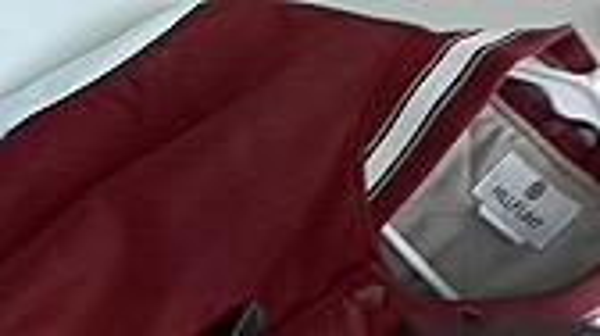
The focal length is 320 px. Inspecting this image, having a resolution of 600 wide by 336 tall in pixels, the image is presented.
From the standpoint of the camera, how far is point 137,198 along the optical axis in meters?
0.195

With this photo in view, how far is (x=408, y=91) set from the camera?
0.624 ft

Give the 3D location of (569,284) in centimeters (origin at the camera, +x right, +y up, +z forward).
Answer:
(15.5, -6.1, 17.9)

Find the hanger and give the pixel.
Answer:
(419, 262)

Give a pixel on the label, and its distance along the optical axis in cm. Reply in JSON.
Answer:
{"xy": [526, 198], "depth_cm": 19.9}

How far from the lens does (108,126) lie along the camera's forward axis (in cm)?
22.2

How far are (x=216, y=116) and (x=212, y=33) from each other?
6.8 centimetres

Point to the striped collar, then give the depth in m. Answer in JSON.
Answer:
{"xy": [430, 98], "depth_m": 0.184}

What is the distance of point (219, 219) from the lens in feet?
0.647

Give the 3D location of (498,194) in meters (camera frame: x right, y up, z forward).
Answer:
(0.129, -0.011, 0.203)

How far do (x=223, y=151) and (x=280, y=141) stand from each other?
3.7 centimetres

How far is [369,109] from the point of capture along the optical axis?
0.657 feet

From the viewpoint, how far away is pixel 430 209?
0.212 meters

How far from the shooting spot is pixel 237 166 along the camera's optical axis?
201mm

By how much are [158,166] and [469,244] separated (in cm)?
20.5

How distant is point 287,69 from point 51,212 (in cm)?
18.1

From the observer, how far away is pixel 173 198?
0.197 m
